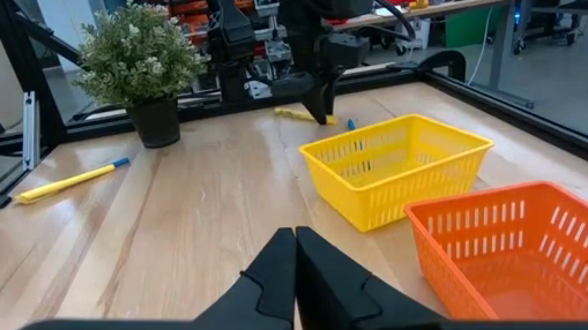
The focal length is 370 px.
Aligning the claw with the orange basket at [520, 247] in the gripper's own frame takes 19.5 cm right and 9.6 cm down.
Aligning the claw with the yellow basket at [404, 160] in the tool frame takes 16.3 cm right and 7.9 cm down.
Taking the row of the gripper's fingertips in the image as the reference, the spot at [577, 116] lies above it.
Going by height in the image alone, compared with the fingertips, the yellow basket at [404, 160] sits higher.
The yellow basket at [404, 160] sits 36.7 cm from the gripper's fingertips.
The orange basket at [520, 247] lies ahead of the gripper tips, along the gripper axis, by 15.4 cm.
